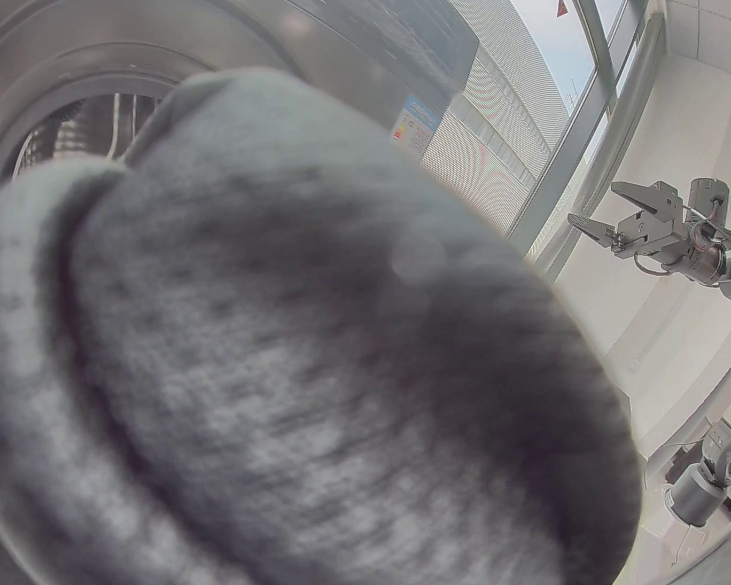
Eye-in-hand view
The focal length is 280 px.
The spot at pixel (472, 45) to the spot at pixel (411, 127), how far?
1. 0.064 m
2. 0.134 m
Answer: 2
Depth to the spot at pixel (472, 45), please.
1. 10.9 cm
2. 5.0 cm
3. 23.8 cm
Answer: 3
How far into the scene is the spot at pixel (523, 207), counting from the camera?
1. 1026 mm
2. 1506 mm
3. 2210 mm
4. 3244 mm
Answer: 2
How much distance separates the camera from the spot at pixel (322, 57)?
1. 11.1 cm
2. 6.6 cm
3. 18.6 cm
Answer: 3
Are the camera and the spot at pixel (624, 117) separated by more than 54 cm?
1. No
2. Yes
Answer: 2
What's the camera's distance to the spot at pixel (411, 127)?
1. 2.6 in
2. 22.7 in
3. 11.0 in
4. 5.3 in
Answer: 3
